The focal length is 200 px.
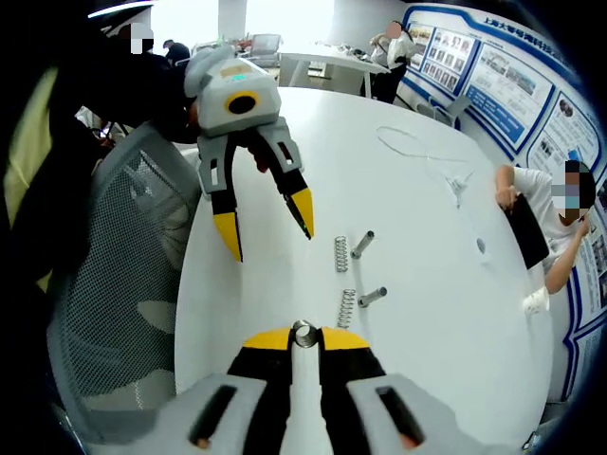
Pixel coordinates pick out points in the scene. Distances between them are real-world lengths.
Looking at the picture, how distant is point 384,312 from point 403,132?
1.887 ft

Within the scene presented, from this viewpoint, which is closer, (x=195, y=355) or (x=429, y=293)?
(x=195, y=355)

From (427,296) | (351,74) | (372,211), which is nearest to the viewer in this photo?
(427,296)

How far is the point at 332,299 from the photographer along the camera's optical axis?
9.97 inches

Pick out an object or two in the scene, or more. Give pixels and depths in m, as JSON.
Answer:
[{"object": "pin", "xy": [362, 245], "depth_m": 0.257}]

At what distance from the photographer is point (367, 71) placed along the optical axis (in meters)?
1.498

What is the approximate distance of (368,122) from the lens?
53.2 centimetres

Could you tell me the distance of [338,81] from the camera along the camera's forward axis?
7.660 ft

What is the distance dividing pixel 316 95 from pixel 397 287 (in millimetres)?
688

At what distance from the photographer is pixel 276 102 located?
14.8 centimetres

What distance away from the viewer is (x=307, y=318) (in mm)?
236

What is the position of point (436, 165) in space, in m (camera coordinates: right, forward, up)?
(0.381, 0.473, 0.202)

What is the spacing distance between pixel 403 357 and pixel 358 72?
3.073m

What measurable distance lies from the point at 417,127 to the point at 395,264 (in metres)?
0.621

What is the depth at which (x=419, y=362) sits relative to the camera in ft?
0.694

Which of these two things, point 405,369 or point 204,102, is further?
point 405,369

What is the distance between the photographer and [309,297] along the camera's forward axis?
0.824ft

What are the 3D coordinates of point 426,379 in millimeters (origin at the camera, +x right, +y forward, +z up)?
(177, 196, -216)
